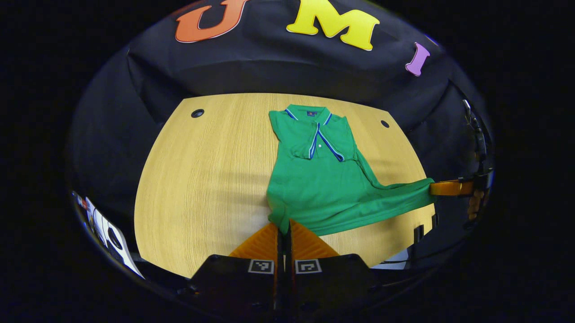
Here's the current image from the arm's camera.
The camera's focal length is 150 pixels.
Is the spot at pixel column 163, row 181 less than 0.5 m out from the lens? yes
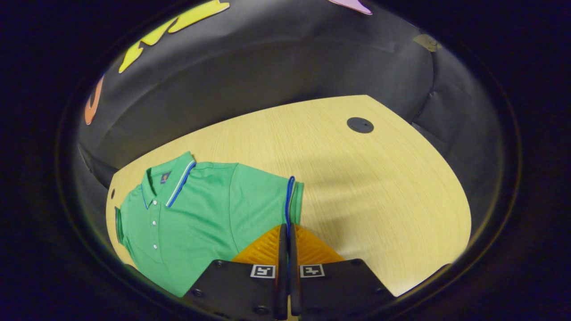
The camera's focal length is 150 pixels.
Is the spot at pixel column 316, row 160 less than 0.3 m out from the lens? yes
